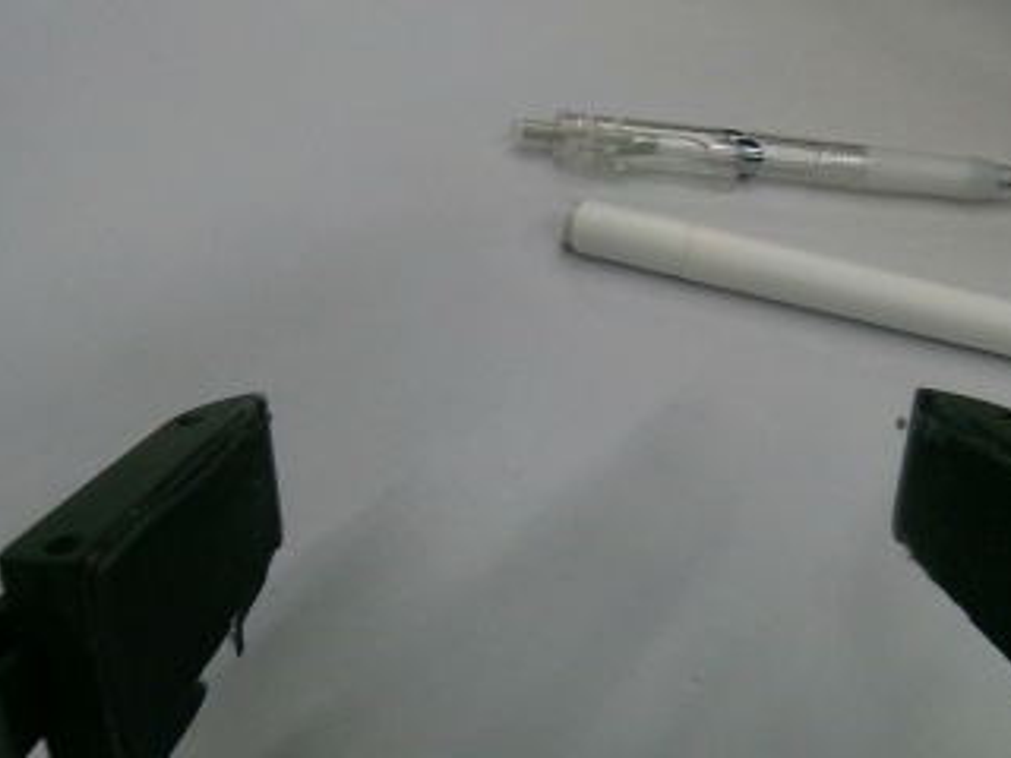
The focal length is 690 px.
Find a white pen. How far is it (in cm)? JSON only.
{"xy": [870, 295], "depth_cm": 15.6}
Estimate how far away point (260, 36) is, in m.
0.200
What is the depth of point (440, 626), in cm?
11.5
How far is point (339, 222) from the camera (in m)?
0.163
